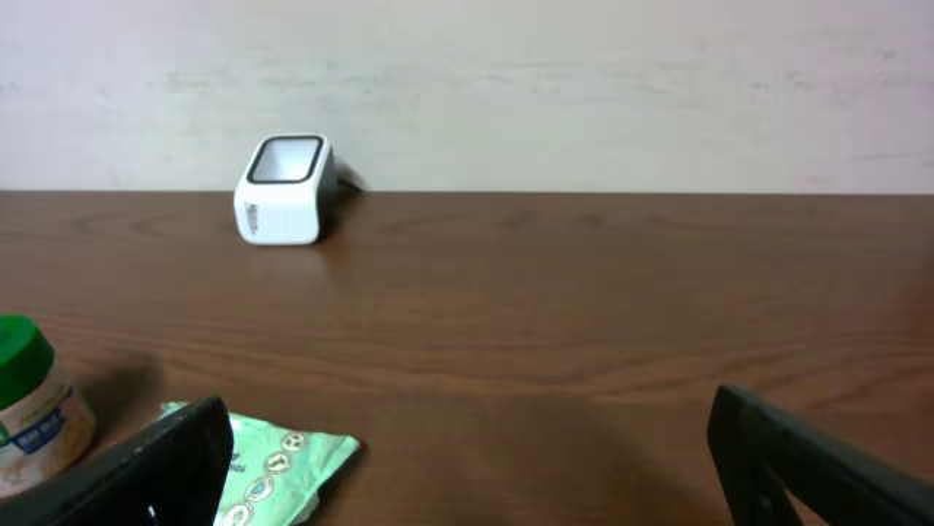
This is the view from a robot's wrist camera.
If the green cap at <26, 355> were removed, would the number of items to the right of the gripper, from the camera's view, go down?
Answer: no
If someone wants the gripper to back off from the green cap at <26, 355>, which way, left or right, should they move it in the camera's view?
Answer: right
If the camera were level and pointing due north, would the teal packet at <283, 460> be toward the west or east?
Answer: west
